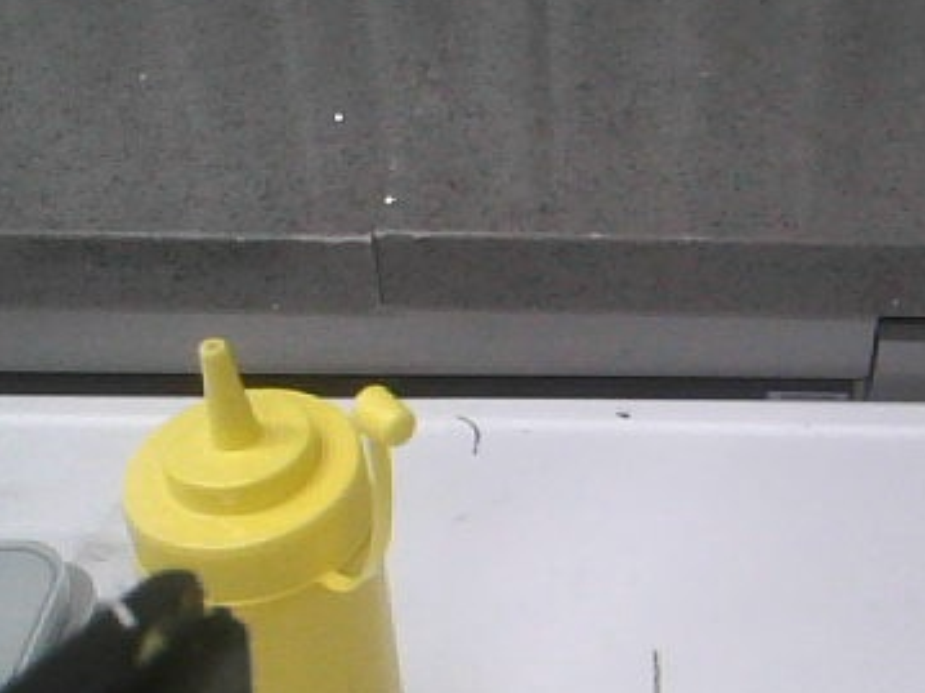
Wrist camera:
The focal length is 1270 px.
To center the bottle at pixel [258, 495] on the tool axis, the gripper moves 0.088 m to the left and 0.079 m down.
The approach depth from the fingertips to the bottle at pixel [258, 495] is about 0.172 m.
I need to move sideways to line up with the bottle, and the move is 0.088 m to the left.
